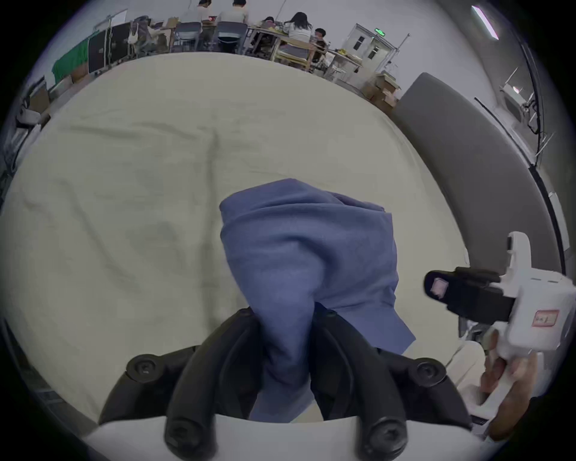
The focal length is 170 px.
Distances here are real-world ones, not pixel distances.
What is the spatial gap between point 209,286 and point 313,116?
48.7 cm

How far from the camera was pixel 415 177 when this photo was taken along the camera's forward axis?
52.1 centimetres

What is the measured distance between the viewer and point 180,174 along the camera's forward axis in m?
0.200

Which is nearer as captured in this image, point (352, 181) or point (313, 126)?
point (352, 181)

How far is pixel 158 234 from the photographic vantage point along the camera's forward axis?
0.529ft

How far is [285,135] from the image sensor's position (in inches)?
12.49

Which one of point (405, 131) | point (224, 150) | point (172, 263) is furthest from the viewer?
point (405, 131)

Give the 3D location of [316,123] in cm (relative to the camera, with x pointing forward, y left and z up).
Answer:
(39.5, -7.6, 28.8)

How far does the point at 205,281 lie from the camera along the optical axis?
0.535 feet

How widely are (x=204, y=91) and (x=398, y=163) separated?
0.658 metres

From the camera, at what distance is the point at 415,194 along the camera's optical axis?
441 mm

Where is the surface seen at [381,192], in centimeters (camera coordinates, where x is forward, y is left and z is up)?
(35.5, -21.9, 9.0)

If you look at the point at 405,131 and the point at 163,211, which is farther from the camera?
the point at 405,131

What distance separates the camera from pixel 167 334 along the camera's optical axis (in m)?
0.125

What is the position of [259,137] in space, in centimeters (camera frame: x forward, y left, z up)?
(28.8, 5.4, 17.7)

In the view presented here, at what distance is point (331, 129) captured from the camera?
408mm

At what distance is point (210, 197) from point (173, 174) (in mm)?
71

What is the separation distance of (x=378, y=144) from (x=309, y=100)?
0.944ft

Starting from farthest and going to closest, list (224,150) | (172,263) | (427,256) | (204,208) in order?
(427,256) → (224,150) → (204,208) → (172,263)

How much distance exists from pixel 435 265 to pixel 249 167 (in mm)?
490

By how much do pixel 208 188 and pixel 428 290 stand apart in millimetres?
320

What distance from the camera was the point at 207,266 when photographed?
0.170 metres

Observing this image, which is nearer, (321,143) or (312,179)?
(312,179)
